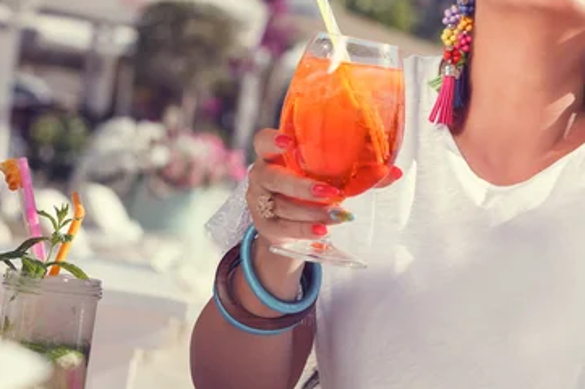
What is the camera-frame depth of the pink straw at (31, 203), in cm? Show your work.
Edge pixels: (20, 157), (40, 260)
Physical span across the view ≈ 13.8 cm
Apparent span = √((40 - 20)² + (260 - 157)²) = 105 px
Focal length ≈ 1330 px
Depth = focal length × physical span / apparent span = 1330 × 13.8 / 105 = 174.8 cm
